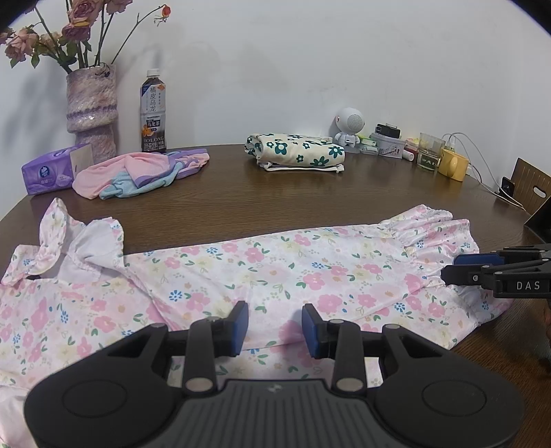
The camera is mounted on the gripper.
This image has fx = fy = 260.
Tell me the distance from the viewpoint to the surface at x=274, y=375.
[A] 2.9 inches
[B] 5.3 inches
B

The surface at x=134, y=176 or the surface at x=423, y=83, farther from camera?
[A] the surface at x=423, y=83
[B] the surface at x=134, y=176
A

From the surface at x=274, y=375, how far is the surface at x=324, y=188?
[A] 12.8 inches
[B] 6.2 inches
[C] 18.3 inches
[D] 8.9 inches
A

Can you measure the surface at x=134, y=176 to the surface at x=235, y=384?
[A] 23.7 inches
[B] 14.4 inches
B

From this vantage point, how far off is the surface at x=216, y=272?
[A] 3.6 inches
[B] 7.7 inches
B

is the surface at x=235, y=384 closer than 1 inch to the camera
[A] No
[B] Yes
A

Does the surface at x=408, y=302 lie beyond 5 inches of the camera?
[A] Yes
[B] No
A

